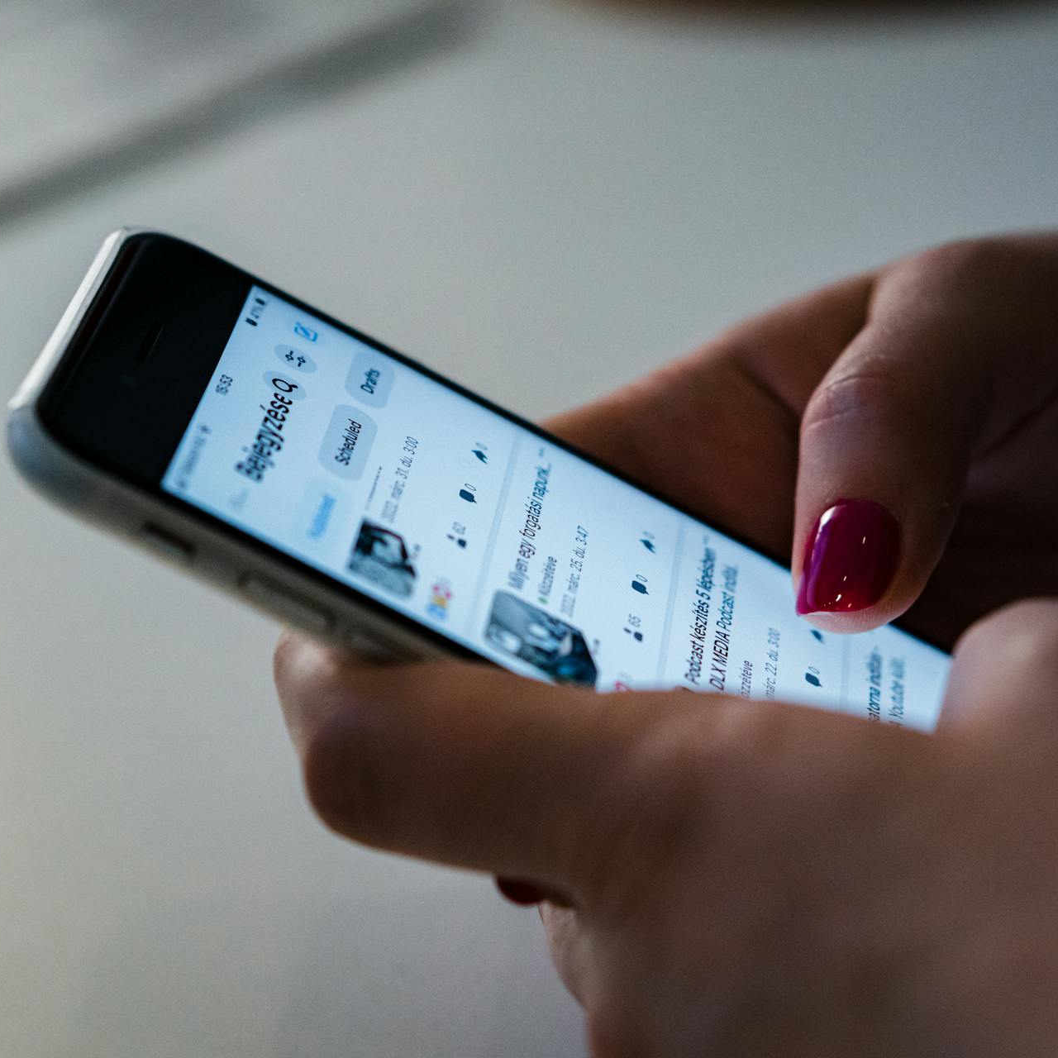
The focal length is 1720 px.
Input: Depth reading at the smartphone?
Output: 8.0 in
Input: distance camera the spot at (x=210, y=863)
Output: 8.8 in
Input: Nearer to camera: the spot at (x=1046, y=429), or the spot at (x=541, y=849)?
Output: the spot at (x=541, y=849)
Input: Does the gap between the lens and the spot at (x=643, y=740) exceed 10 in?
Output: no
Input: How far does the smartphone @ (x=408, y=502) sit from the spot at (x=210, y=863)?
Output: 2.3 in
